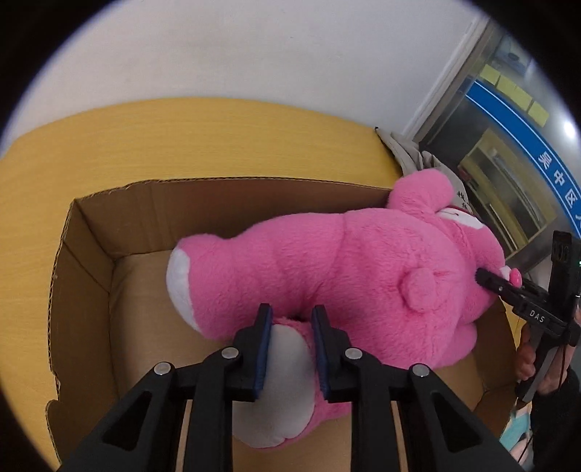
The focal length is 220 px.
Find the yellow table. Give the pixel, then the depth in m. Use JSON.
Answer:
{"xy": [181, 137], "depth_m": 0.314}

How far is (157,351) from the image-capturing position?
149mm

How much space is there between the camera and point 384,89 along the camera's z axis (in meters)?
0.542

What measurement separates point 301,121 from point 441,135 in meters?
0.660

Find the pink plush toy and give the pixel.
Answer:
[345, 261]

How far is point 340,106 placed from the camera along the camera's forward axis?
58.2 centimetres

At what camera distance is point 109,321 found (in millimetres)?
142

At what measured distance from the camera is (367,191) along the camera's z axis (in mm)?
234

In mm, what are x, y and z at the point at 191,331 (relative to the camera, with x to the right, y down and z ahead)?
(-86, 70, 171)

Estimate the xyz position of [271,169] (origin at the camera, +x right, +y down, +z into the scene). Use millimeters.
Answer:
(-30, -125, 332)

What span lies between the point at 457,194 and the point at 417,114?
1.284 ft

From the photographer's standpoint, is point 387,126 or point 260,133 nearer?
point 260,133

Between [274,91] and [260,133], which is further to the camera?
[274,91]

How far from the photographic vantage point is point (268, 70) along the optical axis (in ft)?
1.439

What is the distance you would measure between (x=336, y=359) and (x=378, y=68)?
0.752 m

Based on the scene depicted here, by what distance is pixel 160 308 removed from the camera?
0.555ft

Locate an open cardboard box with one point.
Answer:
[90,232]

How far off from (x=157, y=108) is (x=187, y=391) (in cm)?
52.4

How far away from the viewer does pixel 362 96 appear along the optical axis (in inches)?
22.09

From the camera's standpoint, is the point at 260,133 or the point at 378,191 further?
the point at 260,133
